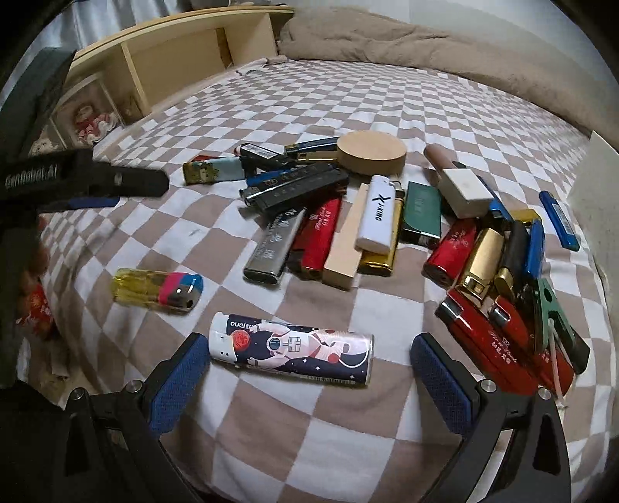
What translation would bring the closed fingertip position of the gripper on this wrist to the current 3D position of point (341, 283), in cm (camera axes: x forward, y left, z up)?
(0.2, -1.5, 2.7)

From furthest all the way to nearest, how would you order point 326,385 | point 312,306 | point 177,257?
point 177,257 > point 312,306 > point 326,385

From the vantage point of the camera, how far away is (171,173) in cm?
23.6

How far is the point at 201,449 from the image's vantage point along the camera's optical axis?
83mm

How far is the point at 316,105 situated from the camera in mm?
354

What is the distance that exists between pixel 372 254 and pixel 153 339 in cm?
14.3

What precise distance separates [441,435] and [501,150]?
348mm

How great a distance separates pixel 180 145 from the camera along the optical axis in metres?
0.29

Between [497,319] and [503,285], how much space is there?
24 millimetres

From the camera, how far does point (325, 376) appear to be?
3.88 inches

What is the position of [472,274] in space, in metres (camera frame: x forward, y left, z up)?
(0.123, -0.099, -0.005)

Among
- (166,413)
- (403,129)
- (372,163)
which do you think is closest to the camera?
(166,413)

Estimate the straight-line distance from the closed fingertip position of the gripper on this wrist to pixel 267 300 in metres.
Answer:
0.03

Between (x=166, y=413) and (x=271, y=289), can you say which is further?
(x=271, y=289)

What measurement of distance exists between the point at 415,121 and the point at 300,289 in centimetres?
31.9

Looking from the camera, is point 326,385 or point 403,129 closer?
point 326,385

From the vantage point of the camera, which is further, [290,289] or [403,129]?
[403,129]

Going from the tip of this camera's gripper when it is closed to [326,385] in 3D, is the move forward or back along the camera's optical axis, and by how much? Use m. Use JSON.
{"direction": "back", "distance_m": 0.028}

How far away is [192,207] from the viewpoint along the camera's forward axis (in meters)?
0.19

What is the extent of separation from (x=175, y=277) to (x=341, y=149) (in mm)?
170

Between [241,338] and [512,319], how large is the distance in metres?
0.15

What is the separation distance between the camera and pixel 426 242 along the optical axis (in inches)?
5.84

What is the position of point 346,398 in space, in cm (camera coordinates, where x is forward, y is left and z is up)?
(9.7, -1.6, -6.0)

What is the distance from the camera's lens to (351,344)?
0.336 ft

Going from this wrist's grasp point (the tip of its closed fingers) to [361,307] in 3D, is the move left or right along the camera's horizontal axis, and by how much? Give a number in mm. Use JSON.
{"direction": "right", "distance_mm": 25}

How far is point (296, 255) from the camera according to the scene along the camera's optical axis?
0.469ft

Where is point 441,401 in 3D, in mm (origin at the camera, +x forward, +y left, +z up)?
(72, -51, -53)
